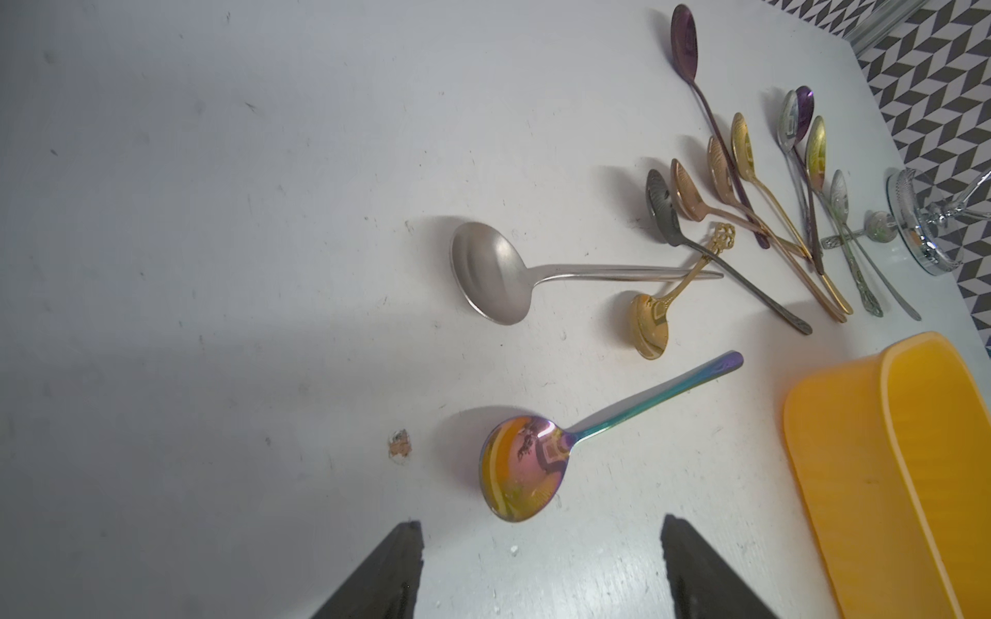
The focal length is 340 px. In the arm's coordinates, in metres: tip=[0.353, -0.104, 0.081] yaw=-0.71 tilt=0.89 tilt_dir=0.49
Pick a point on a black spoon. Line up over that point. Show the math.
Black spoon: at (658, 196)
Going straight down, the gripper lands at: (459, 501)
Gap right in the picture ≈ 0.125 m
Gap up in the picture ≈ 0.178 m
Picture right, in the arm's axes = (cos(yaw), sin(yaw)) = (cos(-0.71), sin(-0.71)) = (0.758, -0.652)
Picture up, in the arm's axes = (-sin(yaw), cos(yaw)) = (0.652, 0.758)
Move = gap right * picture right + gap up * picture up = 0.125 * (0.758, -0.652) + 0.178 * (0.652, 0.758) = (0.211, 0.053) m
New position = tip + move = (0.353, -0.104) + (0.211, 0.053) = (0.564, -0.051) m
Length of the move = sqrt(0.211^2 + 0.053^2) = 0.218 m
Lined up to begin with (within 0.02 m)? 0.218 >= 0.02, so no
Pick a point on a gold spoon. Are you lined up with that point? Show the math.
Gold spoon: at (652, 308)
Going straight down, the gripper lands at: (459, 501)
Gap right in the picture ≈ 0.111 m
Gap up in the picture ≈ 0.099 m
Picture right, in the arm's axes = (cos(yaw), sin(yaw)) = (cos(-0.71), sin(-0.71)) = (0.758, -0.652)
Picture up, in the arm's axes = (-sin(yaw), cos(yaw)) = (0.652, 0.758)
Move = gap right * picture right + gap up * picture up = 0.111 * (0.758, -0.652) + 0.099 * (0.652, 0.758) = (0.149, 0.003) m
New position = tip + move = (0.353, -0.104) + (0.149, 0.003) = (0.502, -0.101) m
Length of the move = sqrt(0.149^2 + 0.003^2) = 0.149 m
Lined up (within 0.02 m)? 0.149 >= 0.02, so no
